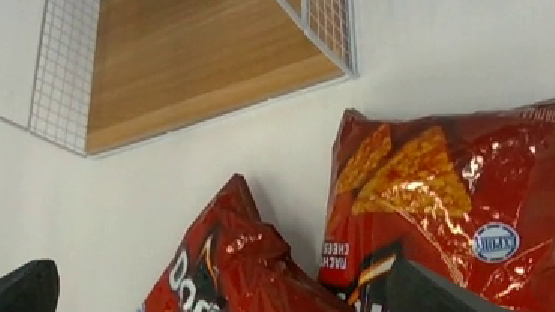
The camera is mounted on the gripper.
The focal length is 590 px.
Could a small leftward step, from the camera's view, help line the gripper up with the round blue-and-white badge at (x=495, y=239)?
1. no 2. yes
1.
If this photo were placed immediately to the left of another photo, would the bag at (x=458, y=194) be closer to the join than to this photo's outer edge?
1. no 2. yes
2.
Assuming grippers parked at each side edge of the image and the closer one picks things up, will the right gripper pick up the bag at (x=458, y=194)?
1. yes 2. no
1.
